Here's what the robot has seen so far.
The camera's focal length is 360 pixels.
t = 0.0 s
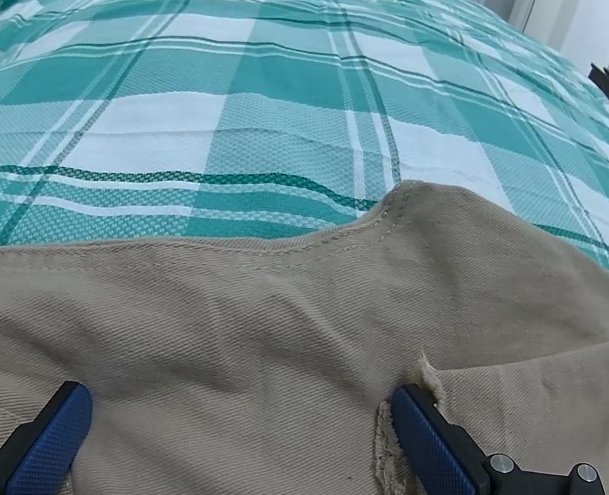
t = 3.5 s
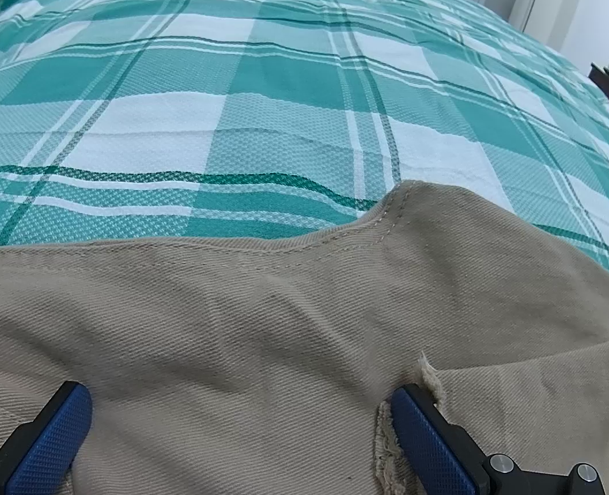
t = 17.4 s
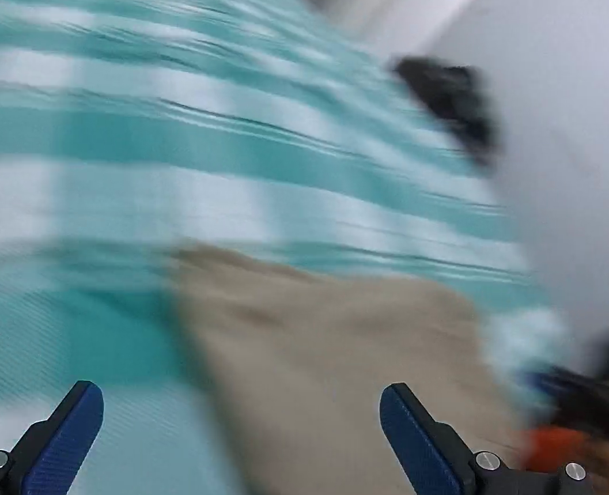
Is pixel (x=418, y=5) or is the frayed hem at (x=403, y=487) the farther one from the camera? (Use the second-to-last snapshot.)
pixel (x=418, y=5)

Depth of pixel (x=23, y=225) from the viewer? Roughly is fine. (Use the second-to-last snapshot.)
approximately 0.11 metres

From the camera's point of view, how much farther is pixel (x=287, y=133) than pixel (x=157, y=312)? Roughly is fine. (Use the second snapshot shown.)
approximately 0.08 metres

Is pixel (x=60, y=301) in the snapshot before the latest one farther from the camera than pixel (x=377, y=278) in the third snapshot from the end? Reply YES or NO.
NO

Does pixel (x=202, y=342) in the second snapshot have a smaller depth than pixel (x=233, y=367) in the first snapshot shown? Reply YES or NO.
YES

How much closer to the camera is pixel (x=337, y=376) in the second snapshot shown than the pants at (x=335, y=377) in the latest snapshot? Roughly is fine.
0.13 metres

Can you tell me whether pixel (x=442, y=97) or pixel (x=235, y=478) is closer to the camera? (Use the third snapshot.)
pixel (x=235, y=478)

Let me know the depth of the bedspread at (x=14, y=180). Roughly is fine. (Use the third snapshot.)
approximately 0.17 metres

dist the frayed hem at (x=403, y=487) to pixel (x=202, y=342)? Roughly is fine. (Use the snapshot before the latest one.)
approximately 0.07 metres

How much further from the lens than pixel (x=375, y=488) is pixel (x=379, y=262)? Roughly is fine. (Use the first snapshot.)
approximately 0.05 metres

